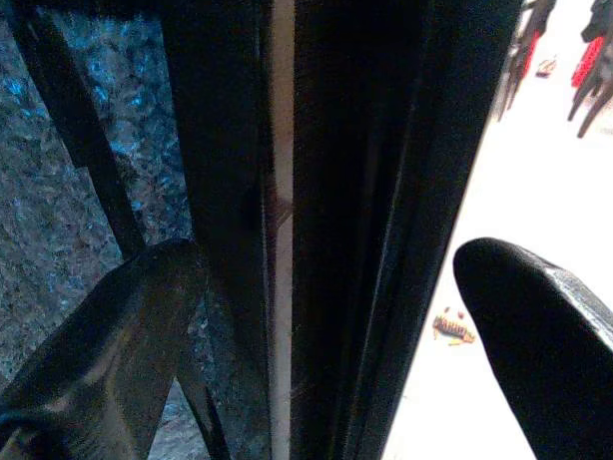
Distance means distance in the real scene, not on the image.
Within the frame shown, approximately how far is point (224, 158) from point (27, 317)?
100mm

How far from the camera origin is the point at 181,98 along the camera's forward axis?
0.084 meters

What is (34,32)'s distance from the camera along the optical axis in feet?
0.265

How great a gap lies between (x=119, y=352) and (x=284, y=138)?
0.051 m

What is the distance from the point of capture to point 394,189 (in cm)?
10.3

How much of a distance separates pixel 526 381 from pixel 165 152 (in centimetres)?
9.4

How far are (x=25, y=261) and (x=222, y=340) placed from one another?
0.065 meters

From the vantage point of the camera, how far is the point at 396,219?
11.0 cm

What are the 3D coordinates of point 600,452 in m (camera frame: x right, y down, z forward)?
(0.044, 0.033, 0.061)

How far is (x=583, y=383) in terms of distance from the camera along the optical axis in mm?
62

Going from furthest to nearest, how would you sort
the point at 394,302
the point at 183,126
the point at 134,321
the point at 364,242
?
1. the point at 394,302
2. the point at 364,242
3. the point at 183,126
4. the point at 134,321

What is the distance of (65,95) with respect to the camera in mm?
87

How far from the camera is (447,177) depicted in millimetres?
100

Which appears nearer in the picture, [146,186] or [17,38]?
[17,38]

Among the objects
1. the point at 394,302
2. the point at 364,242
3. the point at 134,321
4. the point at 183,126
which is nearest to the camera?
the point at 134,321

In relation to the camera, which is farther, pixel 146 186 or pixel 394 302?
pixel 394 302

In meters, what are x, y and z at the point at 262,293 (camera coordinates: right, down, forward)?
(-0.012, 0.017, 0.107)

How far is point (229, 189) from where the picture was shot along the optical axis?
0.304 feet

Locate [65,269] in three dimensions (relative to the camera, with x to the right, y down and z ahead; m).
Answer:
(-0.071, 0.012, 0.120)

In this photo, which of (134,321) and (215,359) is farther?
(215,359)

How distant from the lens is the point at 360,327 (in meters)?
0.137

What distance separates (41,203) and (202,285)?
49 millimetres
